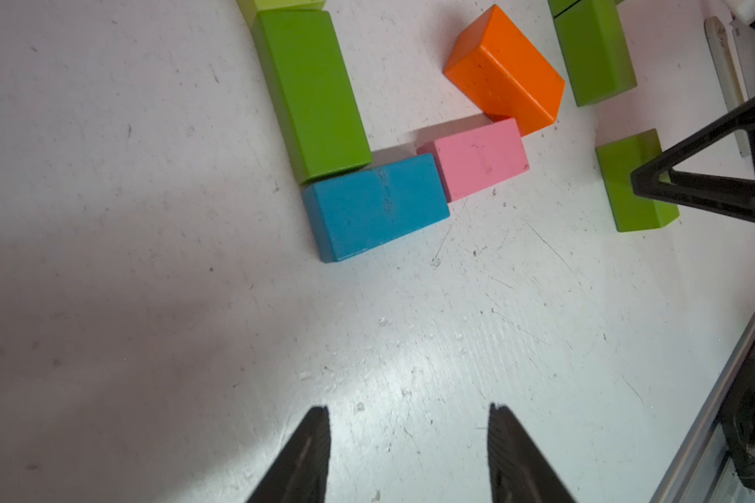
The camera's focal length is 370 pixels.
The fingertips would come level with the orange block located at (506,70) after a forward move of 0.13 m.
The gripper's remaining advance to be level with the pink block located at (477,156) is 0.11 m.
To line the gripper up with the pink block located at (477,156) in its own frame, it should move 0.04 m right and 0.03 m up.
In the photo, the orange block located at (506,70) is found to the right of the gripper.
